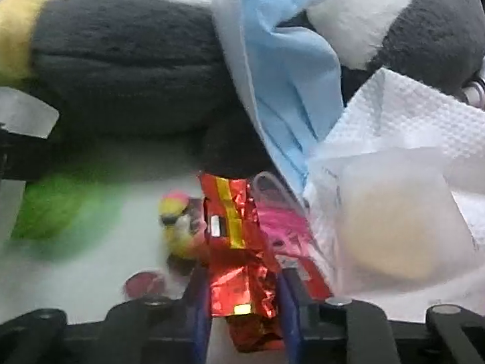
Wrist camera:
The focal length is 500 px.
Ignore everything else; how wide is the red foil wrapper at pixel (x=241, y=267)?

1.9 cm

